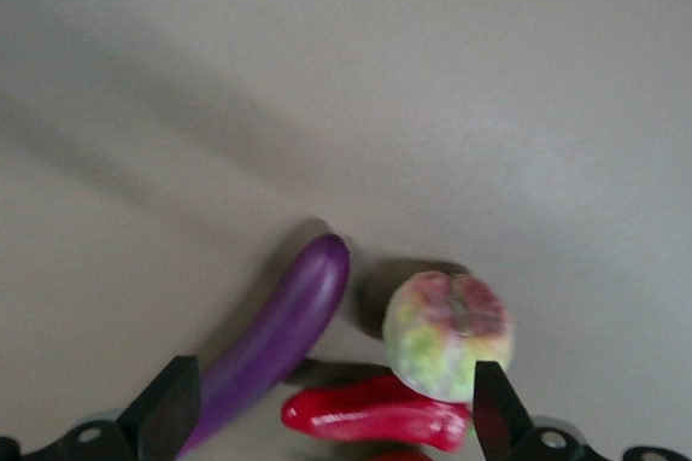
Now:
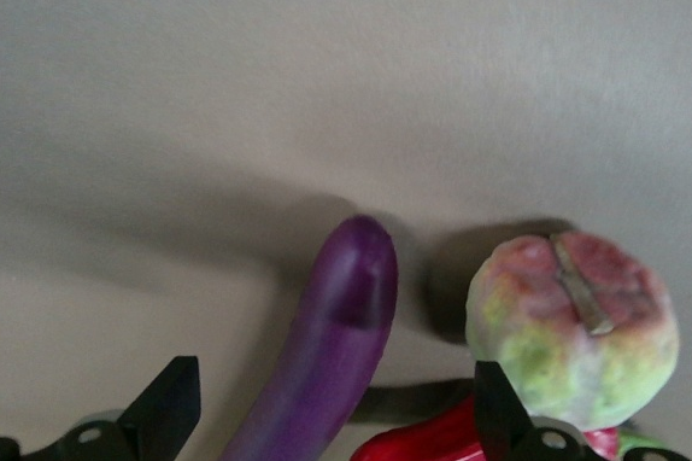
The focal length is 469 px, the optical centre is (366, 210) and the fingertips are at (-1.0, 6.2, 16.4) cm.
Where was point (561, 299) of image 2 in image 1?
[447, 313]
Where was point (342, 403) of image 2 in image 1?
[290, 361]
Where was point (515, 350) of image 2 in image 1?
[412, 338]
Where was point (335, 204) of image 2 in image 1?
[316, 223]
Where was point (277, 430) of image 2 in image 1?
[243, 369]
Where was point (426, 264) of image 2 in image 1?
[366, 277]
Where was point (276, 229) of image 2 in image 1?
[271, 232]
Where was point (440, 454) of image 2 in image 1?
[350, 408]
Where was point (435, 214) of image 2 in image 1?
[380, 243]
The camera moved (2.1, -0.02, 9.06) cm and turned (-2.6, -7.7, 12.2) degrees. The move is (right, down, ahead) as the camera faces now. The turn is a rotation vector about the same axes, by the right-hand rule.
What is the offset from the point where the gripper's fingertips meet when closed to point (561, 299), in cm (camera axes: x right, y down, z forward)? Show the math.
Same point in image 1: (447, 313)
Lens distortion: small
Without the rotation = (447, 313) rotated by (2.6, 7.7, -12.2) degrees = (531, 268)
Parallax in y = 268 - 299 = -31 px
Pixels from centre = 268 - 210 = 58 px
Depth = (focal length * move down - pixels from centre * move ahead) / parallax = (469 * (-0.02) - 58 * 9.06) / (-31) = (-9.38 - 525.48) / (-31) = -534.86 / (-31) = 17.3 cm
Right of the camera = (x - centre x) * depth / focal length = (561 - 366) * 17.3 / 469 = 7.2 cm
Down from the camera = (y - centre y) * depth / focal length = (299 - 210) * 17.3 / 469 = 3.3 cm
From the fingertips = (right, down, depth) - fingertips = (7.2, 3.3, 17.3) - (-1.0, 6.2, 16.4) = (8.2, -2.9, 0.9) cm
Would closing now pinch that exact spot? no
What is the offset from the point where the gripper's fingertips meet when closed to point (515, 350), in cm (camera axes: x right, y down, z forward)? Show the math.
Same point in image 1: (412, 338)
Lens distortion: small
Without the rotation = (412, 338) rotated by (2.6, 7.7, -12.2) degrees = (500, 299)
Parallax in y = 299 - 350 = -51 px
Pixels from centre = 299 - 210 = 89 px
Depth = (focal length * move down - pixels from centre * move ahead) / parallax = (469 * (-0.02) - 89 * 9.06) / (-51) = (-9.38 - 806.34) / (-51) = -815.72 / (-51) = 16.0 cm
Right of the camera = (x - centre x) * depth / focal length = (515 - 366) * 16.0 / 469 = 5.1 cm
Down from the camera = (y - centre y) * depth / focal length = (350 - 210) * 16.0 / 469 = 4.8 cm
From the fingertips = (right, down, depth) - fingertips = (5.1, 4.8, 16.0) - (-1.0, 6.2, 16.4) = (6.1, -1.4, -0.4) cm
Would closing now pinch that exact spot? no
